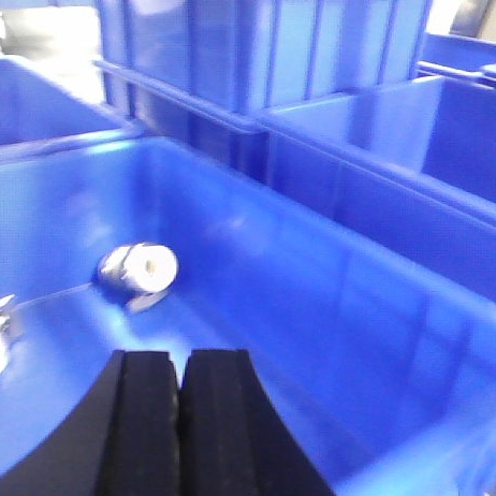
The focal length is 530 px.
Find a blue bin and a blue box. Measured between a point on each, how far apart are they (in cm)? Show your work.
Blue bin: at (391, 369), depth ≈ 36.7 cm
Blue box: at (243, 56), depth ≈ 60.2 cm
Offset in the image plane ≈ 30.3 cm
Depth offset = 60.2 − 36.7 = 23.5 cm
Straight-line distance = √(offset in the image plane² + depth offset²) = √(30.3² + 23.5²) = 38.3 cm
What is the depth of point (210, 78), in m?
0.654
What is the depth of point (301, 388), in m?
0.447
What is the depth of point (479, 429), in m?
0.237
